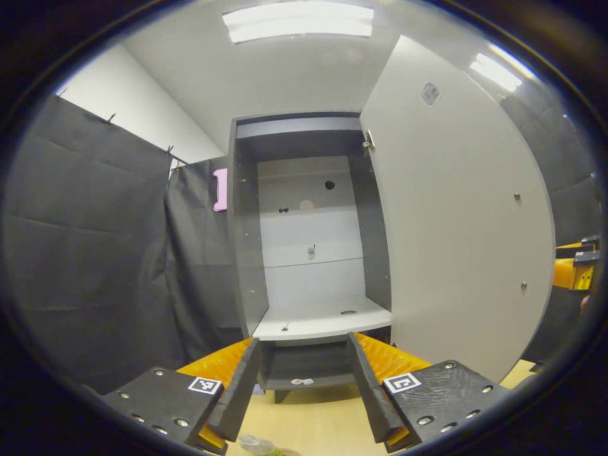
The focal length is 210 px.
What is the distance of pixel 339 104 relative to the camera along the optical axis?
218.3 centimetres

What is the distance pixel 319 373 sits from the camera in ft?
1.54

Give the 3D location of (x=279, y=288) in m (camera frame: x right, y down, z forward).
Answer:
(-0.090, 0.256, 0.720)

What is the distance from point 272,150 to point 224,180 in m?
0.66

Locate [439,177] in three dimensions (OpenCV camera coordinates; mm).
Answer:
(214, -92, 258)

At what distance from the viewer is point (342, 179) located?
2.594 feet

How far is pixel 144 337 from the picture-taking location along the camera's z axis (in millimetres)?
638

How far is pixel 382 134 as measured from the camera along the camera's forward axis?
0.42 m

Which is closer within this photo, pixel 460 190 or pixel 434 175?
pixel 460 190

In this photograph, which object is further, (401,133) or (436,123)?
(401,133)

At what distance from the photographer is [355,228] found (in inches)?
29.85

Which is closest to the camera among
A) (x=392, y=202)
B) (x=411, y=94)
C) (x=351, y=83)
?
(x=411, y=94)

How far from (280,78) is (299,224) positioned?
2.12 m

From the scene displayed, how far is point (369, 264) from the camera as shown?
670 millimetres

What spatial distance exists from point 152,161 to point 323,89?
2055 millimetres

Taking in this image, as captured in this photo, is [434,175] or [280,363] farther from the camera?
[280,363]

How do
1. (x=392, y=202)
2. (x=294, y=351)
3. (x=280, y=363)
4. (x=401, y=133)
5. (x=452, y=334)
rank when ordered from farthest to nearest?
(x=294, y=351) > (x=280, y=363) > (x=392, y=202) > (x=401, y=133) > (x=452, y=334)

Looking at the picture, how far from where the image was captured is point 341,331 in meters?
0.42

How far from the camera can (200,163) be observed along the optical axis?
124.0 cm

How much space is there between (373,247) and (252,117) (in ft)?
1.95

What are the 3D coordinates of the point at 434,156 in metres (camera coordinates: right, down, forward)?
(0.212, -0.132, 0.259)

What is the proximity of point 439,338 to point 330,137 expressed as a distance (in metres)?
0.66

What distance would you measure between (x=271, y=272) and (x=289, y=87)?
91.64 inches
